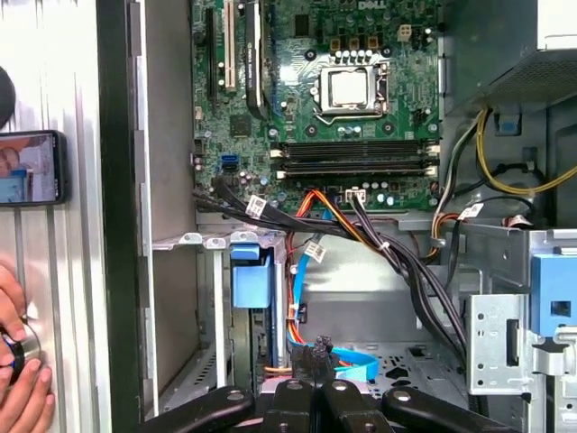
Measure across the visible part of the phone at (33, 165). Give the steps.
Real size ≈ 8.0 cm
Edge pixels: (33, 131), (33, 205)
Size in pixels = 205 - 131 = 74 px
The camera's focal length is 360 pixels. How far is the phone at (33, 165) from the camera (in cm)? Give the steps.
Distance = focal length * real size / size in pixels = 360 * 8.0 / 74 = 38.9 cm
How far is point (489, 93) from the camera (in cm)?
28.7
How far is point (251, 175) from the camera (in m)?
0.362
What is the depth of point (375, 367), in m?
0.202
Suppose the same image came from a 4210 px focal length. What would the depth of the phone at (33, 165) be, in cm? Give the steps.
Distance = focal length * real size / size in pixels = 4210 * 8.0 / 74 = 455.1 cm
